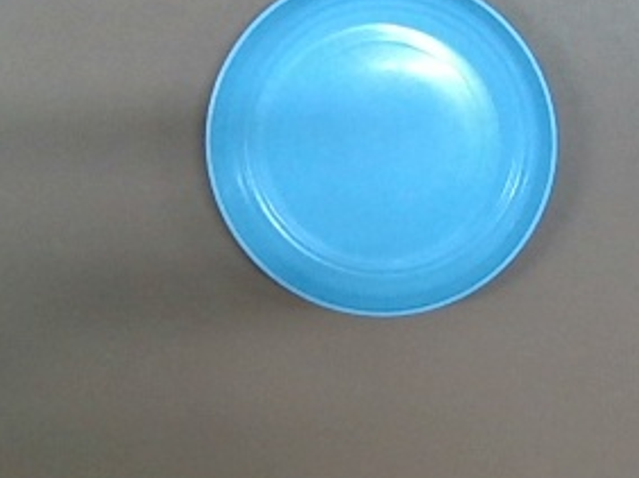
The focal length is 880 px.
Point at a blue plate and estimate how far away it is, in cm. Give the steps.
Pixel: (384, 134)
Edges: (207, 141), (556, 141)
Apparent size = 556 - 207 = 349 px
Real size ≈ 19.6 cm
Depth = focal length * real size / apparent size = 880 * 19.6 / 349 = 49.4 cm
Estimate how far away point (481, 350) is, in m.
0.540
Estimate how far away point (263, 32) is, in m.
0.486
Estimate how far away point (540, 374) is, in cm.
54.4
